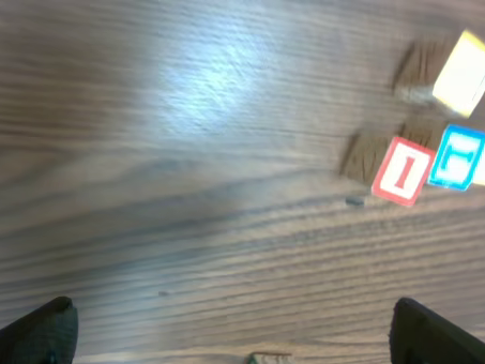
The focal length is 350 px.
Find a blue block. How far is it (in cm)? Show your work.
Position in the image: (452, 176)
Edge pixels: (447, 188), (468, 128)
Apparent size = √((468 - 447)² + (188 - 128)²) = 64 px
Real size ≈ 3.4 cm
Distance = focal length · real size / apparent size = 350 · 3.4 / 64 = 18.6 cm
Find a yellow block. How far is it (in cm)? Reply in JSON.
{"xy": [473, 62], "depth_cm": 17.3}
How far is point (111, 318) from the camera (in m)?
0.20
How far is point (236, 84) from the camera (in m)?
0.18
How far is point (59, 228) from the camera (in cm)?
17.8
